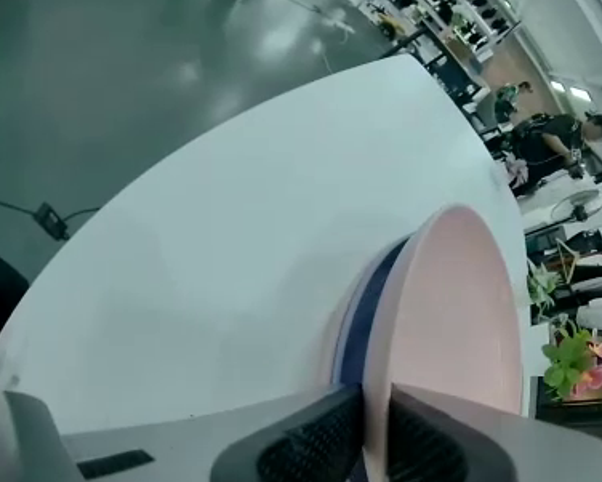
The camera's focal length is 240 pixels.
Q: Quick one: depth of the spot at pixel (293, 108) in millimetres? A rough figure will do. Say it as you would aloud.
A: Two hundred fifty-two millimetres.
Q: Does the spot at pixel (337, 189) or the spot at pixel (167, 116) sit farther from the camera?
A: The spot at pixel (167, 116).
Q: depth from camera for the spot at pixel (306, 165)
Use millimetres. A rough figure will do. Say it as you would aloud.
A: Two hundred thirty-three millimetres.
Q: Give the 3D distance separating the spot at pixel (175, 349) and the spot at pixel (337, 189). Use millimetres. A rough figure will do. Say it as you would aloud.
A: One hundred eighty-nine millimetres.
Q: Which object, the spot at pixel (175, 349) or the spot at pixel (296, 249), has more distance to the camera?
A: The spot at pixel (296, 249).
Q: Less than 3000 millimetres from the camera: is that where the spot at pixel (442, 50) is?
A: Yes.
